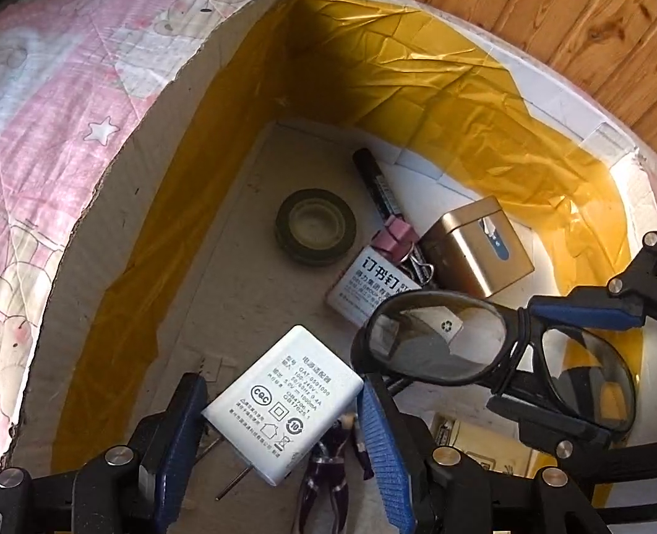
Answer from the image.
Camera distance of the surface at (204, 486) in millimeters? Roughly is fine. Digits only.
161
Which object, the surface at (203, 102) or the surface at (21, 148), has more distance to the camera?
surface at (21, 148)
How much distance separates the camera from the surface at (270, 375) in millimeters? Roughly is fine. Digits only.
107
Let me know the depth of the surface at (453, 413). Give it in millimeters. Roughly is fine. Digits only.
205
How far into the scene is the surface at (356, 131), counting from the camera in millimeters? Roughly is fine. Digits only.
242
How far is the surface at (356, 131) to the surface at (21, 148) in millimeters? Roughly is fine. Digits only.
245
